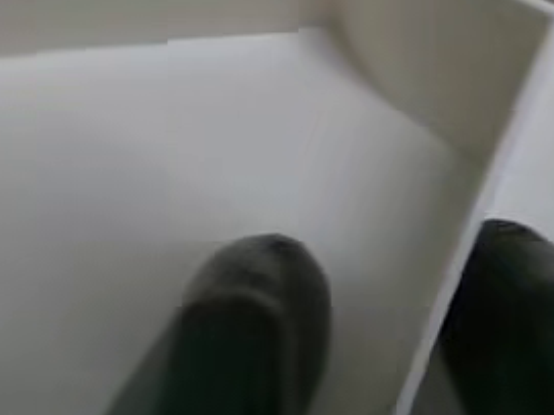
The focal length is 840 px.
Under 20 cm from the camera, the surface at 381,95? Reply YES or NO. YES.
Under 20 cm from the camera, the surface at 43,64? Reply YES or NO. YES.
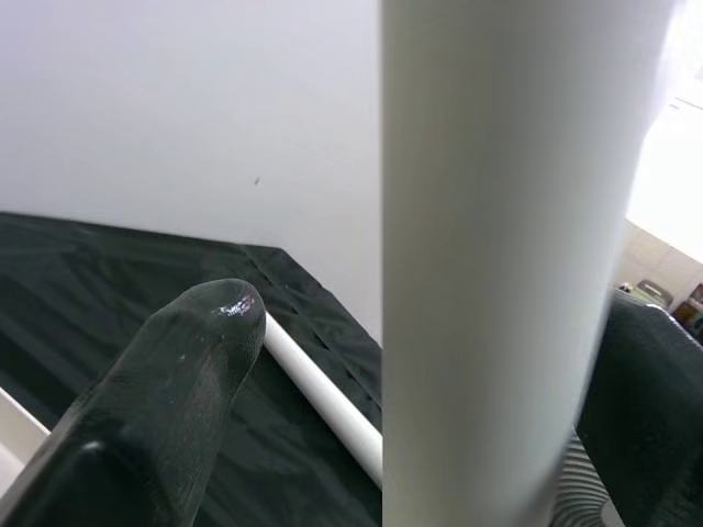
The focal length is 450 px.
Under 4 cm from the camera, the surface at 246,327? Reply YES or NO. NO.
Under 29 cm from the camera, the surface at 352,438? Reply YES or NO. NO.
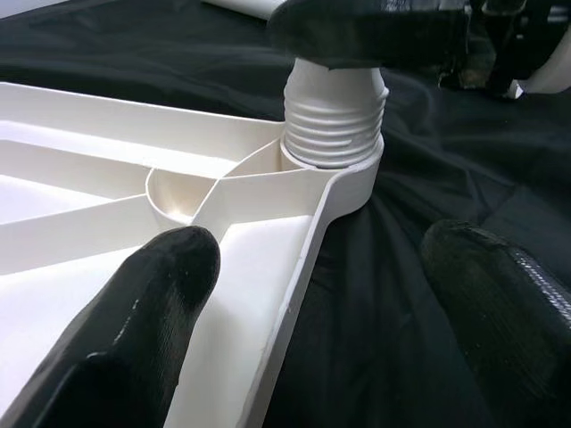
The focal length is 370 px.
Under 3 cm from the camera, the surface at 173,384? Reply YES or NO. NO.
Under 10 cm from the camera, the surface at 462,232? Reply YES or NO. YES.
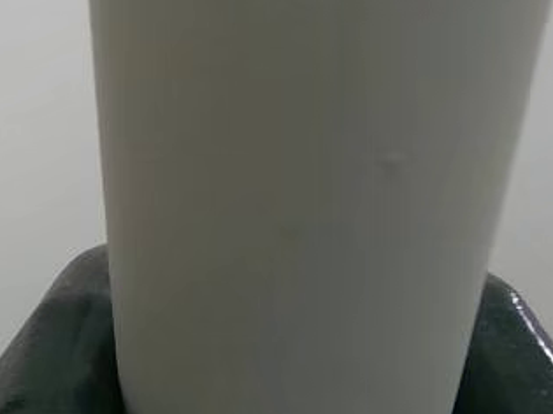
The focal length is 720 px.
Under 7 cm from the camera, the surface at 208,306? Reply YES or NO. YES.
Under 3.8 cm from the camera, the surface at 104,395? Reply YES or NO. NO.
